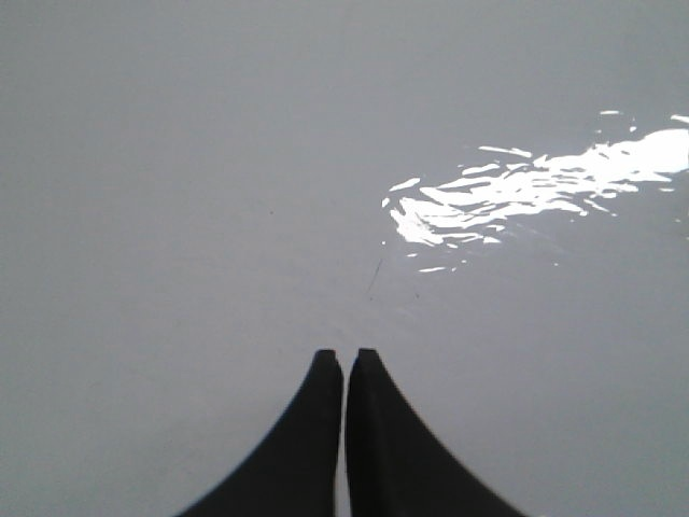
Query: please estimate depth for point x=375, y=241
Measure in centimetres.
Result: approximately 23.8cm
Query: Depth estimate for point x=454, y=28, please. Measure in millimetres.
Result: approximately 276mm
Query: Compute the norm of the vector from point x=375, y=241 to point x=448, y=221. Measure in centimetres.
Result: approximately 3.4cm
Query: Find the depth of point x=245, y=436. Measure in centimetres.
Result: approximately 21.6cm
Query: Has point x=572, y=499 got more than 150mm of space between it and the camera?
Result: yes
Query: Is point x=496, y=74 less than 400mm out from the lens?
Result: yes
